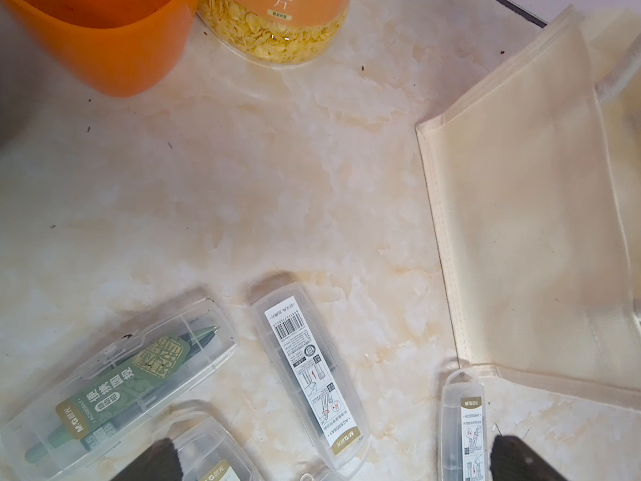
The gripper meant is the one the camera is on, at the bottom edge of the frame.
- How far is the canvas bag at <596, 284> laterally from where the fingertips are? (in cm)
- 15.9 cm right
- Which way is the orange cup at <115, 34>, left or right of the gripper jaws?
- left
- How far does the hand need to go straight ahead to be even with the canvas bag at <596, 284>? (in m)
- roughly 0.112 m
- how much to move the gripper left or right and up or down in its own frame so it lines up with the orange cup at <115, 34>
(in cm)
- 11.3 cm left, 11.4 cm up
